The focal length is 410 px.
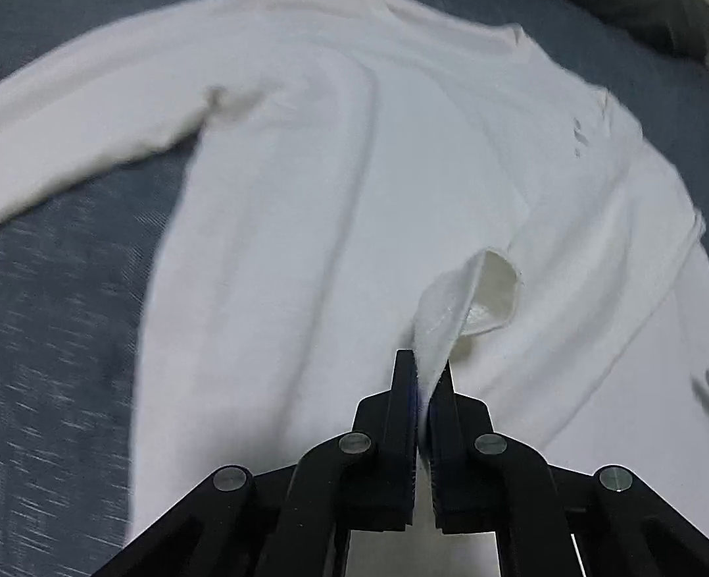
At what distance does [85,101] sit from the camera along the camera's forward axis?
0.665 ft

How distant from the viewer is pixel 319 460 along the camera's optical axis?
0.081m

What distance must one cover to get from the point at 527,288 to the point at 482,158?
0.334ft

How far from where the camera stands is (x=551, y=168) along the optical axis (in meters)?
0.276

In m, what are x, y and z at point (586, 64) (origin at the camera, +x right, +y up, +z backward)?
(0.334, 0.331, -0.467)

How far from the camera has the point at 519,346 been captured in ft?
0.631

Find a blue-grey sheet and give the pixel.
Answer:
(24, 366)

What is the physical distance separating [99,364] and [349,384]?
0.355 feet

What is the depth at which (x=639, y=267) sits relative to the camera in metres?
0.244

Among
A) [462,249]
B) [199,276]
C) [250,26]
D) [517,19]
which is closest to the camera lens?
[199,276]

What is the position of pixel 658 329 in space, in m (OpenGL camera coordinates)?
(0.198, -0.031, -0.216)

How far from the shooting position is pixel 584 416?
0.577ft

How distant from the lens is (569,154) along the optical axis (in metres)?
0.294

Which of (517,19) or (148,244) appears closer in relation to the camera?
(148,244)

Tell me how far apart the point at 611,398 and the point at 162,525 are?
0.693 feet

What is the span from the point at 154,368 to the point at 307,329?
68mm

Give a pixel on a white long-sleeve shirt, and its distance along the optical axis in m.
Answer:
(352, 149), 0.230 m

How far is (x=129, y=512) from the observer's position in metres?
0.119

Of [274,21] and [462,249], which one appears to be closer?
[462,249]

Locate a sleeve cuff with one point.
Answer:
(487, 294)
